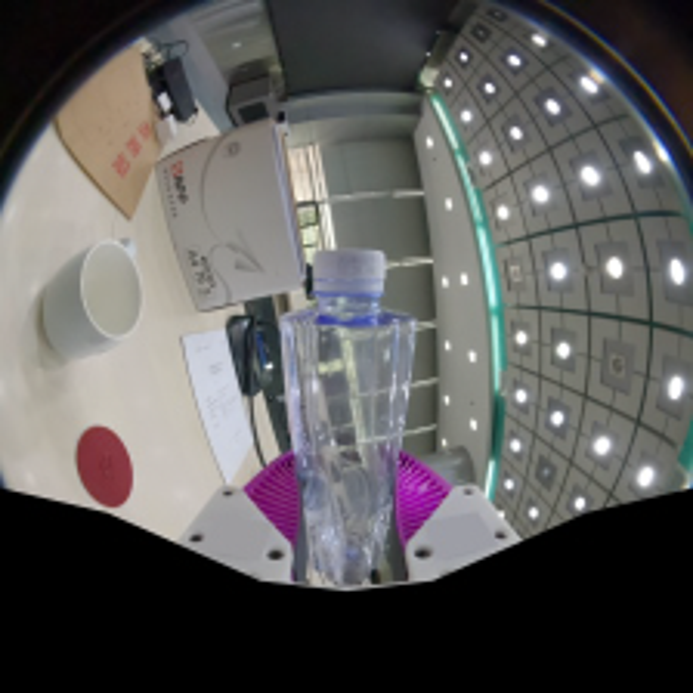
What distance separates the surface at [462, 252] from the white box at [224, 218]? I need it in m. Number only.
4.10
Which is closer to the camera if you compare the white box at [224, 218] and the surface at [363, 227]?
white box at [224, 218]
What's the range from the camera to the surface at [378, 202]? I need it in m. Number only.
4.70
Is the surface at [258, 443] more than 0.4 m from where the picture was taken? (Y/N)
Y.
Range to the surface at [521, 236]? I need it in m. Number only.
2.27
please estimate depth for the surface at [434, 363]
I need it in m. Number only.
5.91
